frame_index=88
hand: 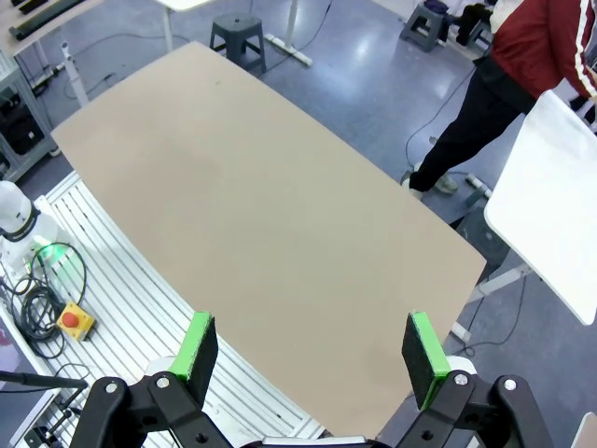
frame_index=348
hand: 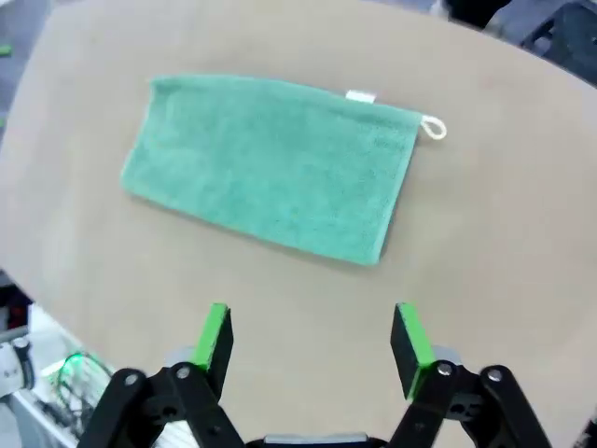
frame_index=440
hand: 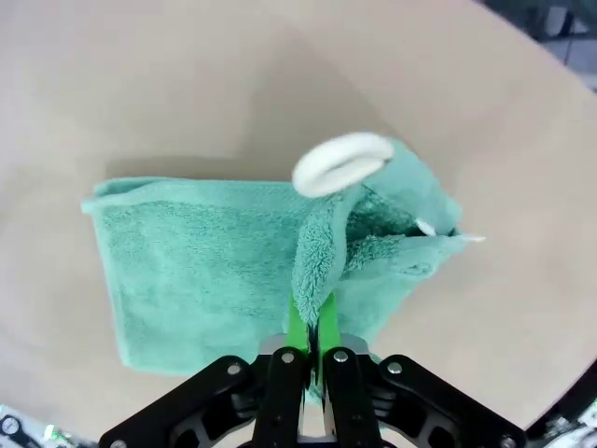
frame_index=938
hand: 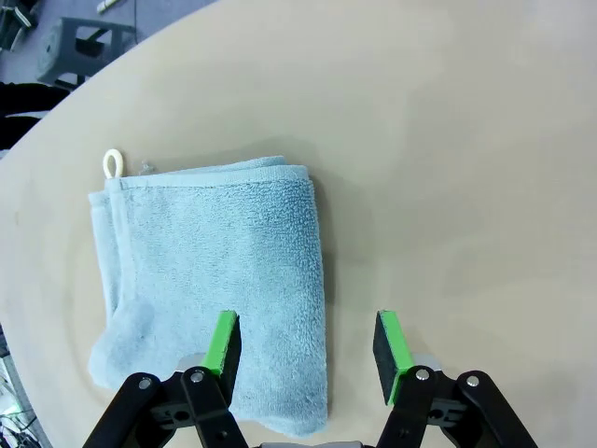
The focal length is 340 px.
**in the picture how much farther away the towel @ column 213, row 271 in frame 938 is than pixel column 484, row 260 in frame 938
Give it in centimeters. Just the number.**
4

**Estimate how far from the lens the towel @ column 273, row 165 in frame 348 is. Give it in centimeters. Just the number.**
37

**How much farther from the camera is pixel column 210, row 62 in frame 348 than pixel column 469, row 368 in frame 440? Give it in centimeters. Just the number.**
8

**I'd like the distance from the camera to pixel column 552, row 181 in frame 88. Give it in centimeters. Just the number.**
104

